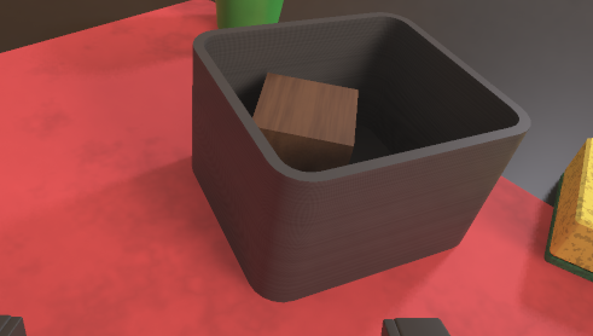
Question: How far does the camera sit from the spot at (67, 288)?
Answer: roughly 244 mm

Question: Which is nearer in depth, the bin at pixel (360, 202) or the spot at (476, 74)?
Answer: the bin at pixel (360, 202)

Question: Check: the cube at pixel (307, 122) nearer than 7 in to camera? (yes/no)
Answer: no

